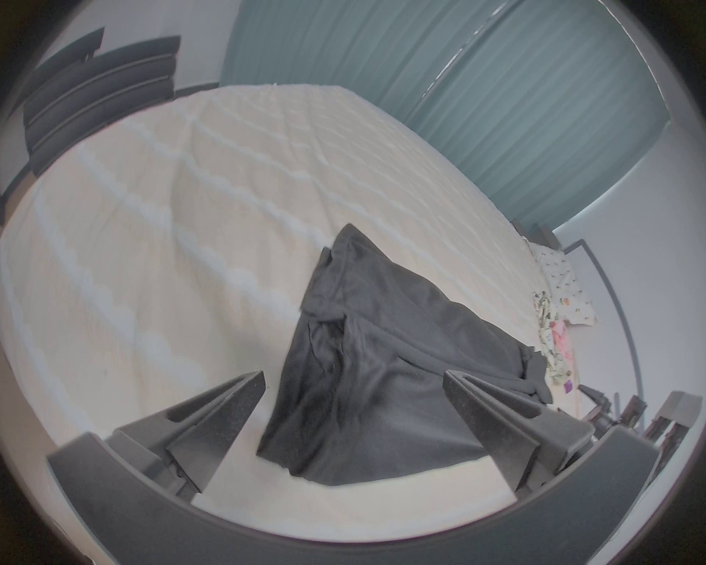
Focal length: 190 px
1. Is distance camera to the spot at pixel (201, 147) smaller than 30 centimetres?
Yes.
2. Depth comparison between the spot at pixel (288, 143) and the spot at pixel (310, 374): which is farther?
spot at pixel (288, 143)
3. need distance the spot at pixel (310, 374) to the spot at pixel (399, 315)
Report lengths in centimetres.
9.8
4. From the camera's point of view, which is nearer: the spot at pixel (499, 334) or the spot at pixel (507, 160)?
spot at pixel (499, 334)
